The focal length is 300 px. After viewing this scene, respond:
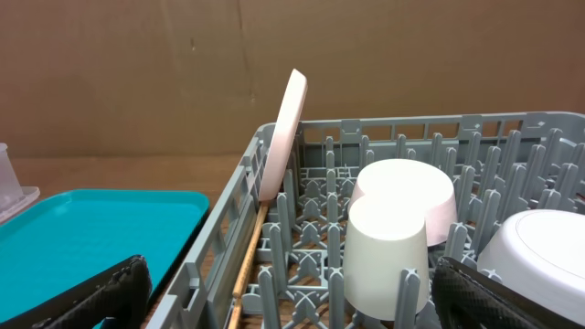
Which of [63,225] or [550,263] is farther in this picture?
[63,225]

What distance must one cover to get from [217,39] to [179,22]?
76mm

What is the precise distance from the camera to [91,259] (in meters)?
0.381

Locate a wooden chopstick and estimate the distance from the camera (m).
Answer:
[251, 256], 0.319 m

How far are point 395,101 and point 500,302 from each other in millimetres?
555

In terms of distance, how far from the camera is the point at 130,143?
68.9cm

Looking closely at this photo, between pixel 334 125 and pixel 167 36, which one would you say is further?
pixel 167 36

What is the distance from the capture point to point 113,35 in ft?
1.909

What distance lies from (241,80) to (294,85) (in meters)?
0.276

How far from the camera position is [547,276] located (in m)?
0.199

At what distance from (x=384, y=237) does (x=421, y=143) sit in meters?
0.321

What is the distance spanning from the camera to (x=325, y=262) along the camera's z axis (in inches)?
12.97

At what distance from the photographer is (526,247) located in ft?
0.714

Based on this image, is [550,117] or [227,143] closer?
[550,117]

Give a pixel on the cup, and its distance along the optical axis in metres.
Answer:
(389,251), 0.216 metres

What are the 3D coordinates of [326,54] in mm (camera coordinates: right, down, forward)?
(69, -203, 553)

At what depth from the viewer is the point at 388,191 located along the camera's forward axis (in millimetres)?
307

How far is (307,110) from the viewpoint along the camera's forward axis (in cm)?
60.4

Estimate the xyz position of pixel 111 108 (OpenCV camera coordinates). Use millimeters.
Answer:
(-395, -122, 654)
